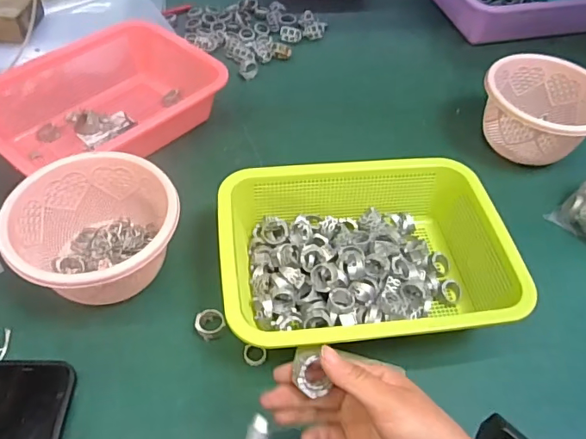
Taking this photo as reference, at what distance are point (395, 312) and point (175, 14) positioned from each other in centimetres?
60.6

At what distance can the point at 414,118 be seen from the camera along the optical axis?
2.189ft

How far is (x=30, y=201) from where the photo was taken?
444 millimetres

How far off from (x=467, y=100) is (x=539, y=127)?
151 millimetres

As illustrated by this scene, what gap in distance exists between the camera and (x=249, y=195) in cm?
48.8

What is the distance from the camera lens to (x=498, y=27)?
74.2cm

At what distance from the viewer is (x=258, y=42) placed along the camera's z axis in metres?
0.73

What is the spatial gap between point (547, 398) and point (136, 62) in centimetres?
62.9

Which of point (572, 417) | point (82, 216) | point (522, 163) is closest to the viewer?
point (572, 417)

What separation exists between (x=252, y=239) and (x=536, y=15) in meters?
0.58

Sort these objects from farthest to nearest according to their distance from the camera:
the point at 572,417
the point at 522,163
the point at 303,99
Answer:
the point at 303,99 → the point at 522,163 → the point at 572,417

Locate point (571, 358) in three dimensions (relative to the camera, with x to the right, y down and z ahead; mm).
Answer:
(264, 132, 460)

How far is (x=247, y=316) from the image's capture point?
0.44 m

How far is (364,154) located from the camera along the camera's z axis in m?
0.63

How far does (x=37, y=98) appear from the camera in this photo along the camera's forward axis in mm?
639

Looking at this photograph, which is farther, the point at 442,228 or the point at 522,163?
the point at 522,163

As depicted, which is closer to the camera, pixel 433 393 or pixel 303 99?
pixel 433 393

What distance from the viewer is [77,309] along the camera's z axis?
460 mm

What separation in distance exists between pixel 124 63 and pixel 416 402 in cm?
58.7

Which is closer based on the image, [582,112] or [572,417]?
[572,417]

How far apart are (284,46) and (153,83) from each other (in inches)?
7.98

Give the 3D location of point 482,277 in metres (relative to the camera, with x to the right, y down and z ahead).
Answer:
(0.181, 0.056, 0.464)

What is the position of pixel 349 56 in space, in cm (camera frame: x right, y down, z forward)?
(8.7, -25.1, 74.0)
